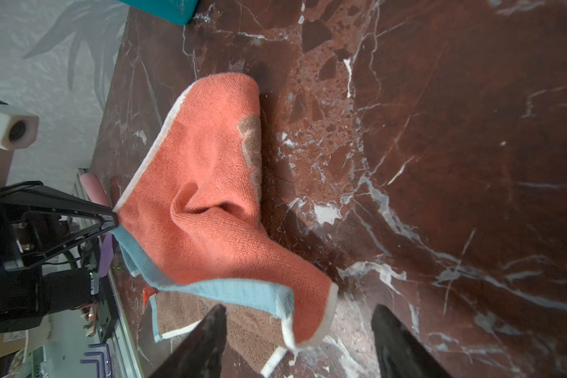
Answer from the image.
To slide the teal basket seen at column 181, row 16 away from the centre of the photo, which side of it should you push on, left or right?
Right
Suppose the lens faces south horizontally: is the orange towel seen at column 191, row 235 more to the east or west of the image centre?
East
